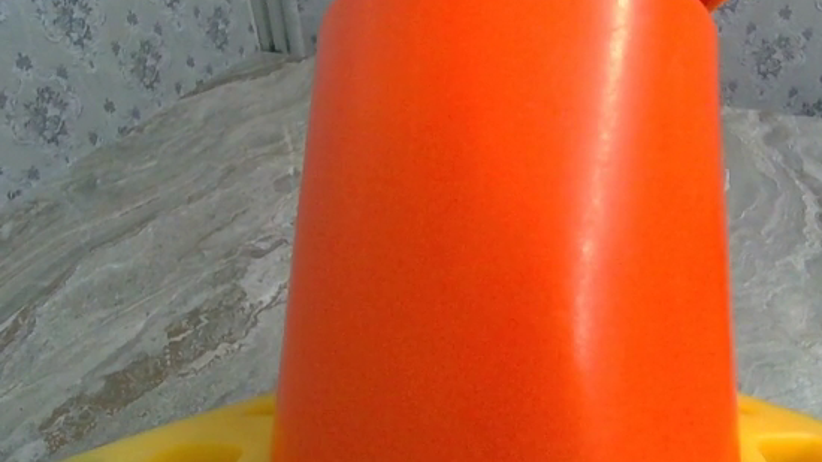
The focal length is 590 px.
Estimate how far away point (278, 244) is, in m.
0.403
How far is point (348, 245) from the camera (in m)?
0.054
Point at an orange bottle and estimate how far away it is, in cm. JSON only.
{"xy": [505, 379], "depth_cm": 4.8}
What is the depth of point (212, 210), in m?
0.434
